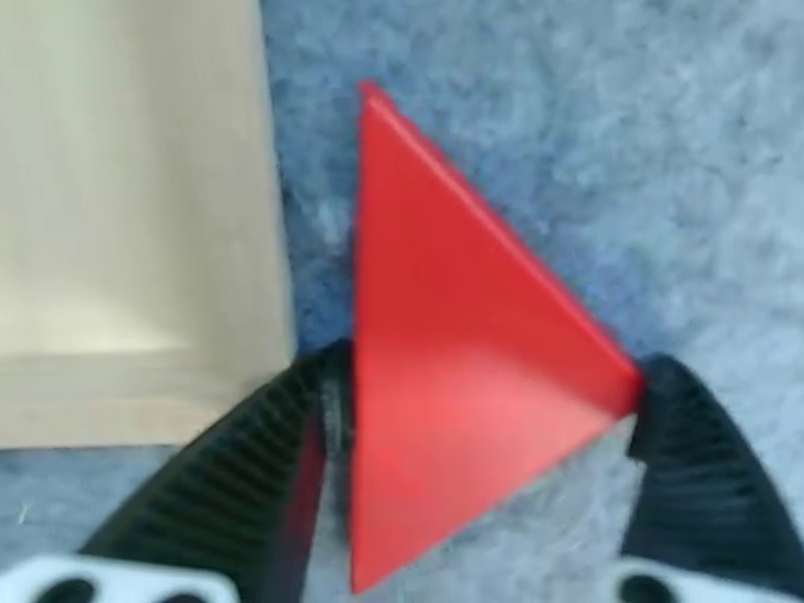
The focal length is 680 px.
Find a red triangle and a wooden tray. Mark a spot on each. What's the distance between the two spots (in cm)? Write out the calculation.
Red triangle: at (488, 373), depth ≈ 10.9 cm
Wooden tray: at (98, 291), depth ≈ 11.1 cm
Difference in the image plane ≈ 6.4 cm
Depth difference = 11.1 - 10.9 = 0.2 cm
Total distance = sqrt(difference in the image plane^2 + depth difference^2) = sqrt(6.4^2 + 0.2^2) = 6.4 cm
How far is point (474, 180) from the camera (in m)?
0.102
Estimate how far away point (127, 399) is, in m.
0.115
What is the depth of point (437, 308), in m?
0.105
